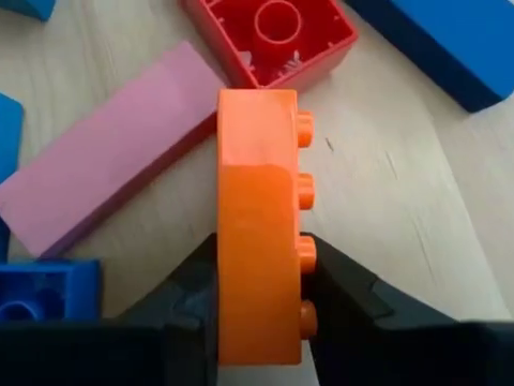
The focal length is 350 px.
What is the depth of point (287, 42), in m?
0.092
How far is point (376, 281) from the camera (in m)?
0.070
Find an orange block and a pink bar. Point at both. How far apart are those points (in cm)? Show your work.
Orange block: at (266, 253), depth ≈ 8.0 cm
Pink bar: at (99, 164), depth ≈ 9.9 cm
Gap in the image plane ≈ 5.0 cm
Depth gap = 9.9 - 8.0 = 1.9 cm
Straight-line distance = √(gap in the image plane² + depth gap²) = √(5.0² + 1.9²) = 5.3 cm
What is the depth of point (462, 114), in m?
0.110
